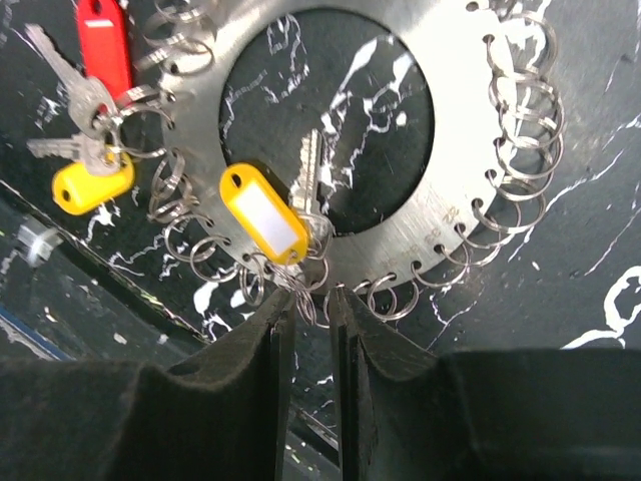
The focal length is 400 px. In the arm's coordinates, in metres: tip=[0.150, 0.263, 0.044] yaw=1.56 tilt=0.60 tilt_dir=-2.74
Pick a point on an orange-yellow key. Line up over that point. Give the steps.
Orange-yellow key: at (272, 224)
Spot straight below the gripper: (318, 261)
Gap right in the picture ≈ -0.018 m
Gap up in the picture ≈ 0.017 m
Picture right, in the arm's axes = (cos(yaw), sin(yaw)) = (cos(1.56), sin(1.56)) = (0.011, 1.000)
Picture up, in the arm's axes = (-sin(yaw), cos(yaw)) = (-1.000, 0.011)
Move = gap right * picture right + gap up * picture up = -0.018 * (0.011, 1.000) + 0.017 * (-1.000, 0.011) = (-0.017, -0.018) m
Goal = tip + move = (0.150, 0.263) + (-0.017, -0.018) = (0.133, 0.245) m
Length of the move = sqrt((-0.017)^2 + (-0.018)^2) = 0.025 m
Lined up to begin with (within 0.02 m)? 0.025 >= 0.02, so no
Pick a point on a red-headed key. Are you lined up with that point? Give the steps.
Red-headed key: at (101, 20)
Spot straight below the gripper: (318, 261)
Gap right in the picture ≈ -0.090 m
Gap up in the picture ≈ 0.097 m
Picture right, in the arm's axes = (cos(yaw), sin(yaw)) = (cos(1.56), sin(1.56)) = (0.011, 1.000)
Picture up, in the arm's axes = (-sin(yaw), cos(yaw)) = (-1.000, 0.011)
Move = gap right * picture right + gap up * picture up = -0.090 * (0.011, 1.000) + 0.097 * (-1.000, 0.011) = (-0.098, -0.089) m
Goal = tip + move = (0.150, 0.263) + (-0.098, -0.089) = (0.052, 0.174) m
Length of the move = sqrt((-0.098)^2 + (-0.089)^2) = 0.132 m
Lined up (within 0.02 m)? 0.132 >= 0.02, so no
